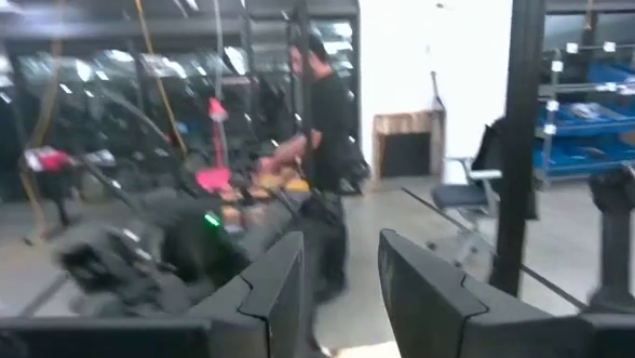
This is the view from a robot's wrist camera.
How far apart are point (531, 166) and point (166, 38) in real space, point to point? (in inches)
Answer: About 182.7 inches apart.
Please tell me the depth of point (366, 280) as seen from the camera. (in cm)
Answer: The depth is 269.7 centimetres.
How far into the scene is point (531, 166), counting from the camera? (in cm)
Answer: Around 53.8 centimetres.
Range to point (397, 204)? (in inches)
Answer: Point (397, 204) sits about 170.0 inches away.
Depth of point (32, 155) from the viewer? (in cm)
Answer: That's 369.9 centimetres.
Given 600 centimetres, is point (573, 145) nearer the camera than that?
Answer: yes
